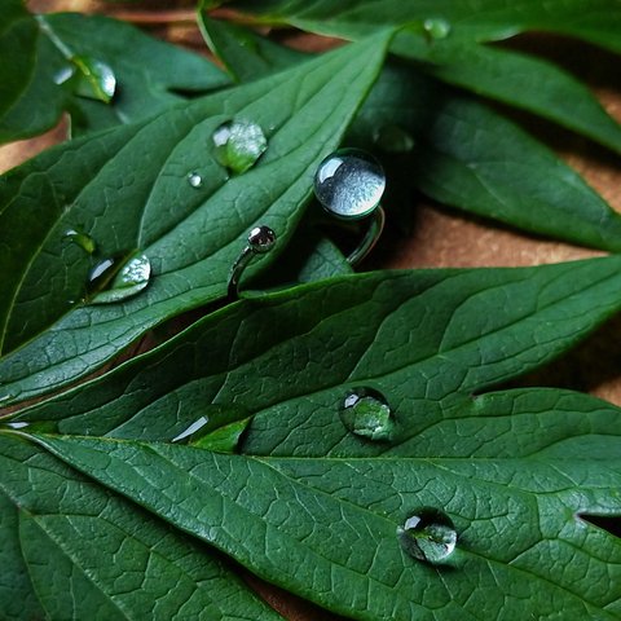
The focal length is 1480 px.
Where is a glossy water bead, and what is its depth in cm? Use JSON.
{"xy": [349, 184], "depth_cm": 21.2}
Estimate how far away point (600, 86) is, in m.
0.253
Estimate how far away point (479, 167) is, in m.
0.240
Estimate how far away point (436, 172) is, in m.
0.239
